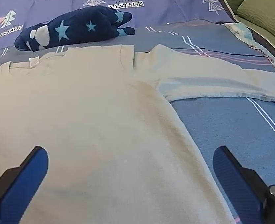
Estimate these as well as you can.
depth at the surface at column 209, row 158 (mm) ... 203
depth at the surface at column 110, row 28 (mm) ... 484
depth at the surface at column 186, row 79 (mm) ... 308
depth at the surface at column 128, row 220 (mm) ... 152
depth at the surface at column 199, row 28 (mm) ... 588
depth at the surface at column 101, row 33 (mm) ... 476
